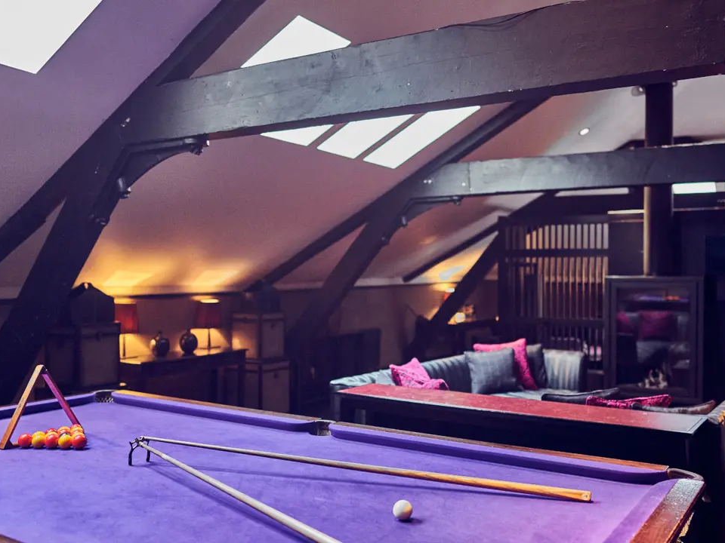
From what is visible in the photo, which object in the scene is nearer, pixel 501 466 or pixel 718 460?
pixel 501 466

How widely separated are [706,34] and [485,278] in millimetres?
9837

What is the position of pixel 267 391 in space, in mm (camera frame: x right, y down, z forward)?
(-952, 1215, 7083)

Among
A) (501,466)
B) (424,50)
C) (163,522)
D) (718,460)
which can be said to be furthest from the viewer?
(718,460)

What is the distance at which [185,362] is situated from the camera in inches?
247

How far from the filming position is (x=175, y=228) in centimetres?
574

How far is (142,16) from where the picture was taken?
369 cm

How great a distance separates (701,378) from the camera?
264 inches

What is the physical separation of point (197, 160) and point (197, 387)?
2967 mm

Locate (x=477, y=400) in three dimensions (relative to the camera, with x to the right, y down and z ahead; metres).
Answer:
(0.66, 0.73, 3.94)

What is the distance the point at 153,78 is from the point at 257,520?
2.98m

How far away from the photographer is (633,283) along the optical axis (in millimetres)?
6974

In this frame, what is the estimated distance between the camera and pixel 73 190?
14.0 feet

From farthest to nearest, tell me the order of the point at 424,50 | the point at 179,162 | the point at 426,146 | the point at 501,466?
the point at 426,146 → the point at 179,162 → the point at 424,50 → the point at 501,466

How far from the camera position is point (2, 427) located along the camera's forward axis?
2917 mm

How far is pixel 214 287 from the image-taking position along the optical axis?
23.9 feet

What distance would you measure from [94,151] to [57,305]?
989 mm

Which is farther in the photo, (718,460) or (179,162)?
(179,162)

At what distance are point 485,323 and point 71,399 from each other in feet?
26.5

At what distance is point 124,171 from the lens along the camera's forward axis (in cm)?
413

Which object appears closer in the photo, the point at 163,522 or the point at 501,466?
the point at 163,522

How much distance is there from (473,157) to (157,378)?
13.0 ft

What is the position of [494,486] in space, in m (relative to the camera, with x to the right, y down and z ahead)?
(0.37, 0.60, 1.91)
